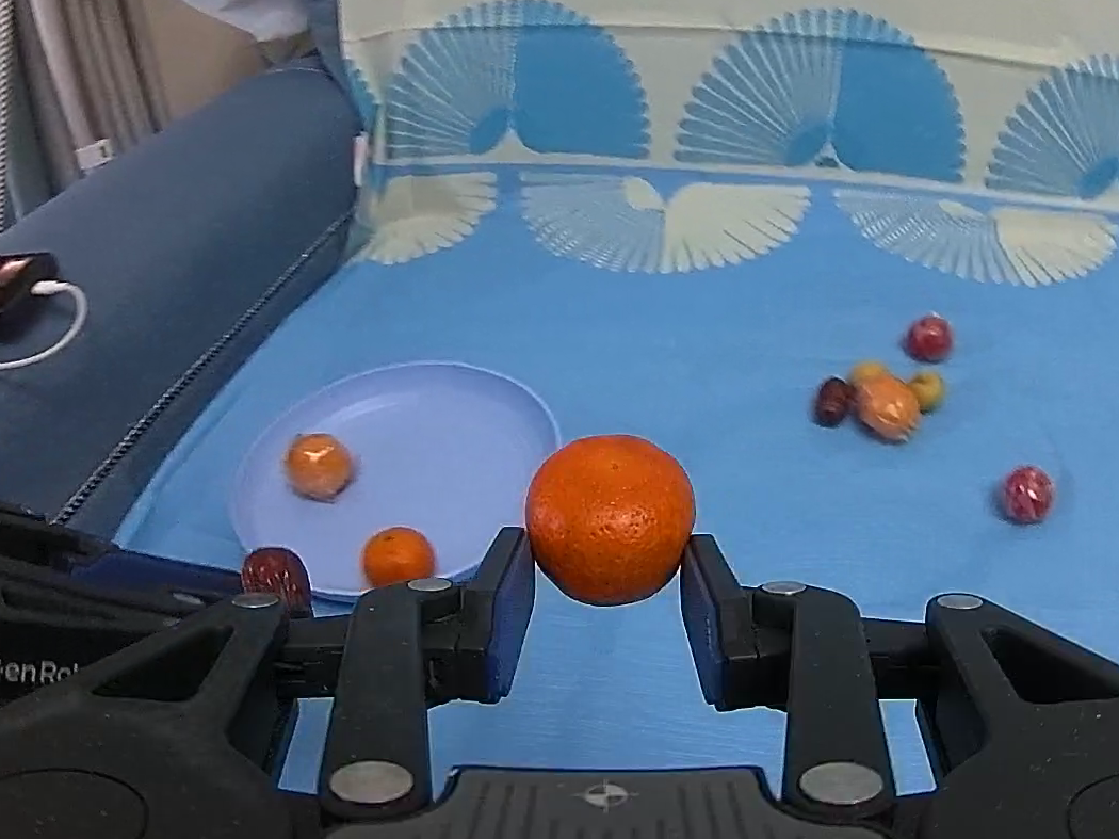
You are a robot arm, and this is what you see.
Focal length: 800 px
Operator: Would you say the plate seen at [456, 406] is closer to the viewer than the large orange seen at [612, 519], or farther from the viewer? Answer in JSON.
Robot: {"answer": "farther"}
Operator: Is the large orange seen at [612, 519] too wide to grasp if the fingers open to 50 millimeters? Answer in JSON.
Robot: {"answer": false}
